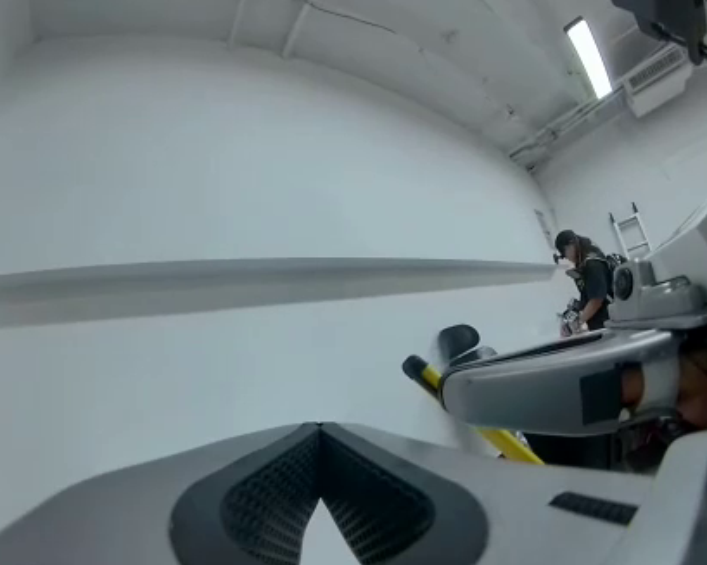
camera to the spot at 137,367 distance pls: 66 centimetres
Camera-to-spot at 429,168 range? 173 centimetres
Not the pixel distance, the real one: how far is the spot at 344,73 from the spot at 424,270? 154 centimetres
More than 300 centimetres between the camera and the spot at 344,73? no
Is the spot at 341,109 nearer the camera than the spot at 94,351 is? no
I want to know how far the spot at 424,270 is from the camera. 156 centimetres
